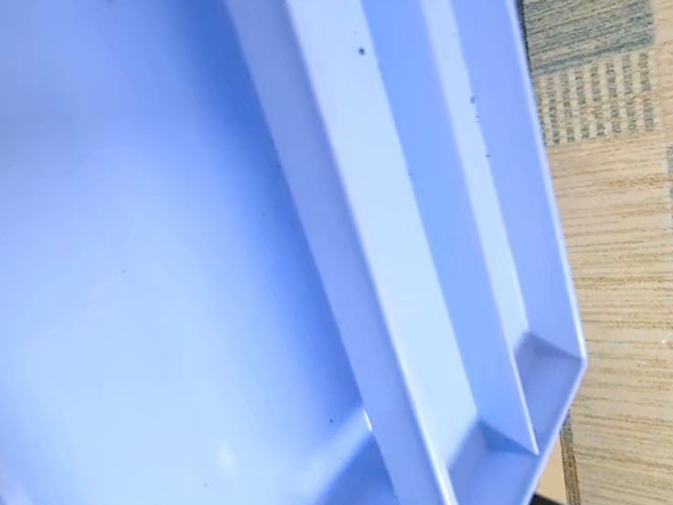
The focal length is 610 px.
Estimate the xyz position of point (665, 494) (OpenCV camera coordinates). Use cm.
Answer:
(32.4, 22.5, 62.0)

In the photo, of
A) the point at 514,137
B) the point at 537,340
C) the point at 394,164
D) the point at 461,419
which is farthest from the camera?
the point at 537,340

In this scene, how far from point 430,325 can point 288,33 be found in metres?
0.109

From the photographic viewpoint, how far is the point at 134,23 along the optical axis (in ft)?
0.533

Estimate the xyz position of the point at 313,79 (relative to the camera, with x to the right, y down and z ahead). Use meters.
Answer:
(-0.006, -0.035, 0.135)

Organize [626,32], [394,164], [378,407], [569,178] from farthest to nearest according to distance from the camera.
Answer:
[569,178], [626,32], [394,164], [378,407]

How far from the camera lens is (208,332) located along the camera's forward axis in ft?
0.580

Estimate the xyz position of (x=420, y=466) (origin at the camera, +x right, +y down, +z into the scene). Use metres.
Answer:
(0.022, 0.055, 0.168)

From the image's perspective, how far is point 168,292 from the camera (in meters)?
0.167

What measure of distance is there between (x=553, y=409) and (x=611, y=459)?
469 millimetres

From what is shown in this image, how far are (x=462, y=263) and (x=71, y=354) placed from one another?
0.125m

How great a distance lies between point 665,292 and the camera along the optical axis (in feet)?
1.931

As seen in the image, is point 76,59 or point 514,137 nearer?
point 76,59

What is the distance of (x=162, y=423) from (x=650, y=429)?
1.931 feet

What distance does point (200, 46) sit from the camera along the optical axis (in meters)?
0.177

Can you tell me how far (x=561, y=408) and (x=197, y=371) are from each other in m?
0.149

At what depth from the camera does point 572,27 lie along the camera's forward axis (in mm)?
598

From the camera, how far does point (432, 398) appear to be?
0.680 feet

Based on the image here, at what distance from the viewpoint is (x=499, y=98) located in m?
0.238

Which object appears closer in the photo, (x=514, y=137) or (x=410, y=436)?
(x=410, y=436)

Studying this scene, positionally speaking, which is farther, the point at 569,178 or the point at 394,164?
the point at 569,178

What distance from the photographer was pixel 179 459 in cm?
16.7
